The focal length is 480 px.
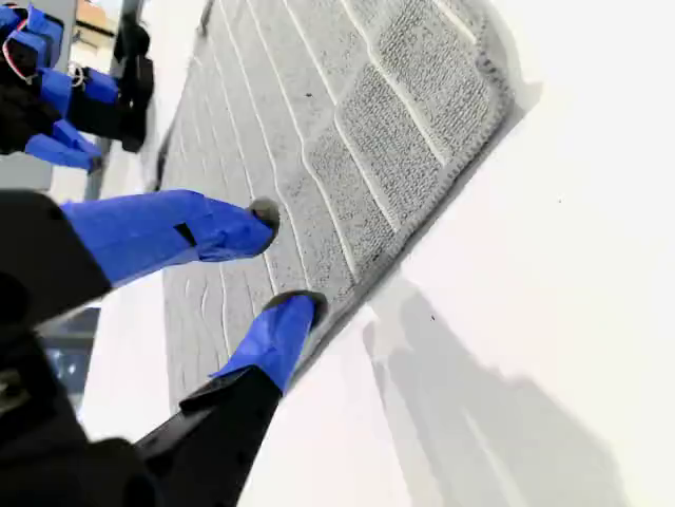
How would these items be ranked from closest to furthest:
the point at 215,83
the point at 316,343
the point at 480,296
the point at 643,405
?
1. the point at 643,405
2. the point at 480,296
3. the point at 316,343
4. the point at 215,83

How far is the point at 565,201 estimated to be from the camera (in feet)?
0.354

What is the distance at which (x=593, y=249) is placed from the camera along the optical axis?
10.1 centimetres

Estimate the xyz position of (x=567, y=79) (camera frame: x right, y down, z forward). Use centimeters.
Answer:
(5.3, -4.0, 11.1)

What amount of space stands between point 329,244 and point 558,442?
0.105 meters

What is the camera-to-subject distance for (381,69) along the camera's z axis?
167mm

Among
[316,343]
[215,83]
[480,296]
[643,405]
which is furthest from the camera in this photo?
[215,83]

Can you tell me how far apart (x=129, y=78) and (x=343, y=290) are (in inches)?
20.42

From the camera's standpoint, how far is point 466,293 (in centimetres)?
12.7

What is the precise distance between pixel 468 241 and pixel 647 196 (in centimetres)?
4.4

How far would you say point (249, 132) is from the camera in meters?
0.268

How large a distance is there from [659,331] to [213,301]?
0.783ft

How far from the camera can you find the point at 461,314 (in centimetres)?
12.8

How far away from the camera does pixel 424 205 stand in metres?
0.143

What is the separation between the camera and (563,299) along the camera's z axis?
0.346 ft

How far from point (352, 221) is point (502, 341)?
0.073 meters

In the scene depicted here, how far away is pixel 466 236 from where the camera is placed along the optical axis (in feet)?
0.425

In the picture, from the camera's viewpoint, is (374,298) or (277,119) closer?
(374,298)

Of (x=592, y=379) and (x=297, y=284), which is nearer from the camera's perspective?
(x=592, y=379)

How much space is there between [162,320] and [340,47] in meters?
0.275

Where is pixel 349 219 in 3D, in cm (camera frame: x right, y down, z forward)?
(0.3, -1.2, 17.4)

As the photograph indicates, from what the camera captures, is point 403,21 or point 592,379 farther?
point 403,21

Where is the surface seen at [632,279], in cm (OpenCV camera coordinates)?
(5.8, 0.5, 9.5)
